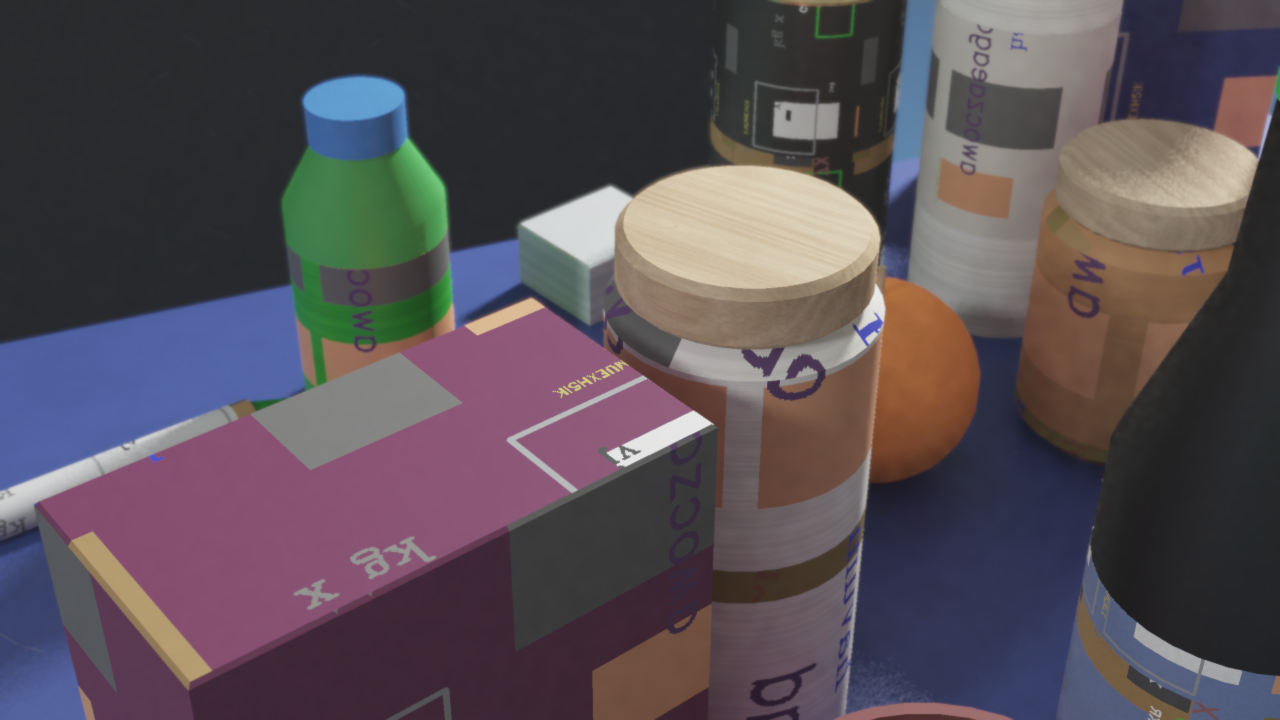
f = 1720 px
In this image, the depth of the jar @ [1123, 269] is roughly 50.3 cm.
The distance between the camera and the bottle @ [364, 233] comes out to 51.5 cm.
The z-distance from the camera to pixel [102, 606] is 28.7 cm.
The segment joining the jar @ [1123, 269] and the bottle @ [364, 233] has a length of 22.4 cm.
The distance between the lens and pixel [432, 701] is 30.1 cm.
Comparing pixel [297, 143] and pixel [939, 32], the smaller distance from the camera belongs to pixel [939, 32].
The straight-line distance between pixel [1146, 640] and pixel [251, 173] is 77.1 cm.
